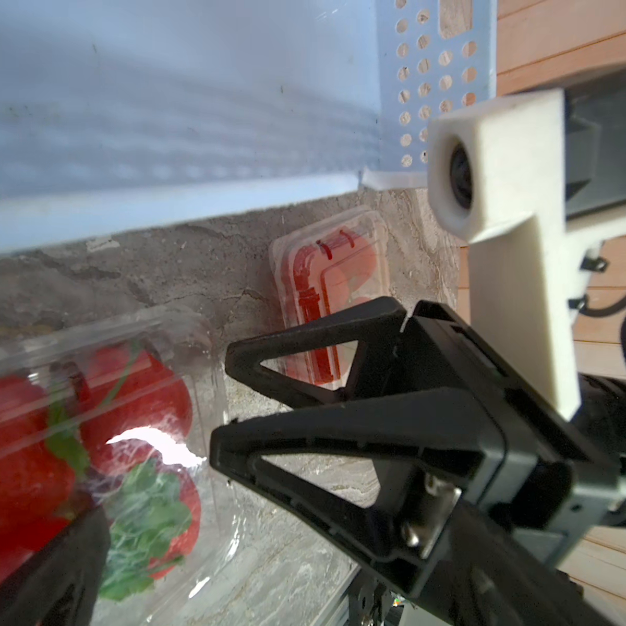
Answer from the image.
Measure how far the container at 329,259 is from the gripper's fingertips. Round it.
12cm.
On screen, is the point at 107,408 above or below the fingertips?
Above.
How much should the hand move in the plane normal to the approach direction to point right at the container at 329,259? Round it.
3cm right, then 3cm up.
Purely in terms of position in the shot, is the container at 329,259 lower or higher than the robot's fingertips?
Higher.
